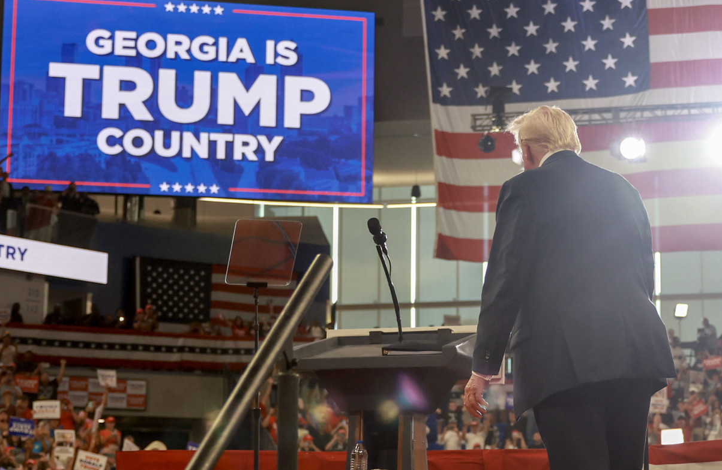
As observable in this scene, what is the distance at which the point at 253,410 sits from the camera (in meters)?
3.53

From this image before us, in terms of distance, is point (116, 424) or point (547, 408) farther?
point (116, 424)

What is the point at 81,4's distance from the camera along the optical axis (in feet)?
46.4

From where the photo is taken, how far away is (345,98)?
1395 centimetres

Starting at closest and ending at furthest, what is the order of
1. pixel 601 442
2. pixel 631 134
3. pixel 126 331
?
pixel 601 442 < pixel 631 134 < pixel 126 331

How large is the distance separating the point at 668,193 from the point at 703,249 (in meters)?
0.68

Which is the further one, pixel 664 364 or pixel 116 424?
pixel 116 424

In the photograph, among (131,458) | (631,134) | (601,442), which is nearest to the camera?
(601,442)

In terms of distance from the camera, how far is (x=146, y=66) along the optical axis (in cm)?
1401

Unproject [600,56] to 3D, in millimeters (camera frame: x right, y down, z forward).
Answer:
(2529, -1886, 12646)

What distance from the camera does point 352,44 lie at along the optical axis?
46.3ft

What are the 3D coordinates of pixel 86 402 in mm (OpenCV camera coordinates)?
(-3663, 2256, 16415)

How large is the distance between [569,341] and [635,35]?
10.1 m

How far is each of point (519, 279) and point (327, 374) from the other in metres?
1.02

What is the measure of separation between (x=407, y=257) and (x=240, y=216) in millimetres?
3341

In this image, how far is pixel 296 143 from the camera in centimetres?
1390

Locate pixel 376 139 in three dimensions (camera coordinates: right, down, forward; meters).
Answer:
(0.28, -1.64, 20.98)

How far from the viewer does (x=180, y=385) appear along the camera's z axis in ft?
62.4

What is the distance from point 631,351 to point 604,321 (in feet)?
0.34

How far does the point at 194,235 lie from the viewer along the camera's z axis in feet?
67.0

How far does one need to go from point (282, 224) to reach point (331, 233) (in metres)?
19.0

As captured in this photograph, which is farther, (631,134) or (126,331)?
(126,331)

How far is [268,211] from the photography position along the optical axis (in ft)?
72.0
